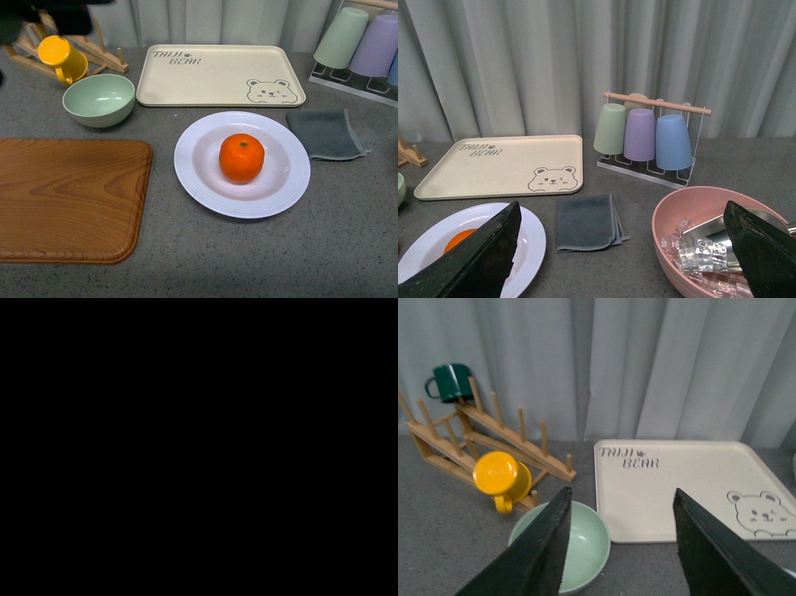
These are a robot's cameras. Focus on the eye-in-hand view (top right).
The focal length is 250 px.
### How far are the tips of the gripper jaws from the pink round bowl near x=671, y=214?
about 0.344 m

